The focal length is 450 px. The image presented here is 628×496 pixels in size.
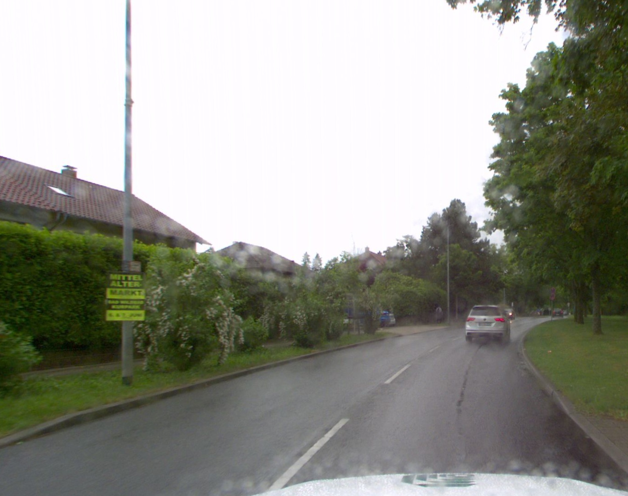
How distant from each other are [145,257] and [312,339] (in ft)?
18.4

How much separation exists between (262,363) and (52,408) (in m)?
5.50

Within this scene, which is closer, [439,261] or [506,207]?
[506,207]

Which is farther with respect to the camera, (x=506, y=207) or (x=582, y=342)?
(x=506, y=207)

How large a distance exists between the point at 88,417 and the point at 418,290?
33.9 m

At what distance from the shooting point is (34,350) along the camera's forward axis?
8.54m

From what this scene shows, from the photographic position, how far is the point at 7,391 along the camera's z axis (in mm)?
8056

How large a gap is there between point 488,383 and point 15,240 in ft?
34.9

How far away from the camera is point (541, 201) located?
47.8 feet

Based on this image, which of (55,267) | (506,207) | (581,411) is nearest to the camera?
(581,411)

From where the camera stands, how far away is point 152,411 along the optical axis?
279 inches

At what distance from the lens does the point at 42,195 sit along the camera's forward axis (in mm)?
24928

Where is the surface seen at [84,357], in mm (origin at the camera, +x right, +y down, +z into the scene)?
(-5683, 2938, 13483)

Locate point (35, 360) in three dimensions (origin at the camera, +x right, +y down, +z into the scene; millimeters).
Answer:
(-4338, 1890, 8654)

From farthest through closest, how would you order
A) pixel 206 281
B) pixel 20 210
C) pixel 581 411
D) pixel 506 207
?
pixel 20 210 → pixel 506 207 → pixel 206 281 → pixel 581 411

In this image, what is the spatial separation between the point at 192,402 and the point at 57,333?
251 inches

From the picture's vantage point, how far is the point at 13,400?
738cm

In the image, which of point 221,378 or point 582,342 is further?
point 582,342

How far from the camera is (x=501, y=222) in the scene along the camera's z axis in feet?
54.6

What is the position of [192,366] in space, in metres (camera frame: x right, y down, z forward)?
(-2.55, 2.67, 10.91)

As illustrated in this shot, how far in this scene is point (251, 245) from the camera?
2037 inches

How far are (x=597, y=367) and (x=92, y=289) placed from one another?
12.6 meters

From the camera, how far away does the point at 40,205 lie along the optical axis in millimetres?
23094
